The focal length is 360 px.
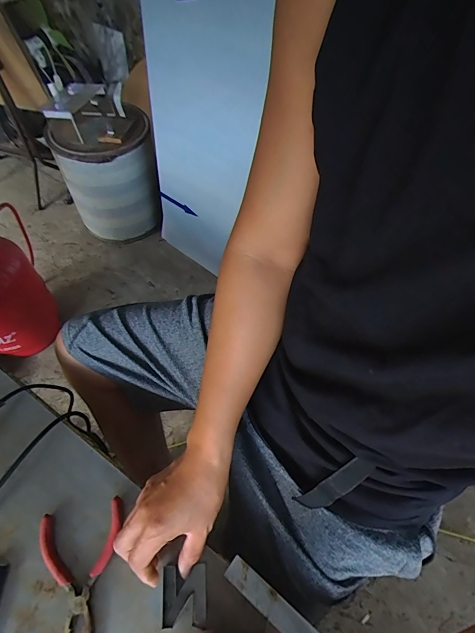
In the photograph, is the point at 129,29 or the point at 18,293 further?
the point at 129,29

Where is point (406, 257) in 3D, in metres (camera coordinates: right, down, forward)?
(0.110, -0.038, 0.232)

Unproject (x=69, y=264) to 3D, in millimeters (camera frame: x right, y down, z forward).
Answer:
(-778, -240, 1657)

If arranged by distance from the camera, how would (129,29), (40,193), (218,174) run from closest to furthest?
(218,174), (40,193), (129,29)

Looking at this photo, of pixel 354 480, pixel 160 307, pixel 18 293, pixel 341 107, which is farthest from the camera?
pixel 18 293

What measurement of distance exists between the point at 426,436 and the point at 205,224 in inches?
58.35

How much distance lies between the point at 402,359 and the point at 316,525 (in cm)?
27.8

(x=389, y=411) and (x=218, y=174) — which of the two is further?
(x=218, y=174)

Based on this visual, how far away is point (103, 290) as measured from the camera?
5.238 feet

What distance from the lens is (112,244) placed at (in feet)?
5.63

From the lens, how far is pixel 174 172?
1.46 m

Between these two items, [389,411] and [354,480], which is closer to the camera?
[389,411]

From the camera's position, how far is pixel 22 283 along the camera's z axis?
47.19 inches

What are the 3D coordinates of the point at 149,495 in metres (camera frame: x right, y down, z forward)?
(-0.097, 0.196, 0.392)

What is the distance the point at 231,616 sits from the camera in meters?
0.38

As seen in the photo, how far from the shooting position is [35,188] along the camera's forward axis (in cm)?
194.3

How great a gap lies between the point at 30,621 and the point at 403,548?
41.4 centimetres

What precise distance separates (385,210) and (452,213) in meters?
0.05

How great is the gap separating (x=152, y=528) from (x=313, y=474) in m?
0.18

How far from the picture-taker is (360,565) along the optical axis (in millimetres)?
417

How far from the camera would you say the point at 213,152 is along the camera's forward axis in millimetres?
1472

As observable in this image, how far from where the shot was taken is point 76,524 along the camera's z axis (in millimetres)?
436

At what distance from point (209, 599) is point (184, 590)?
0.098 feet
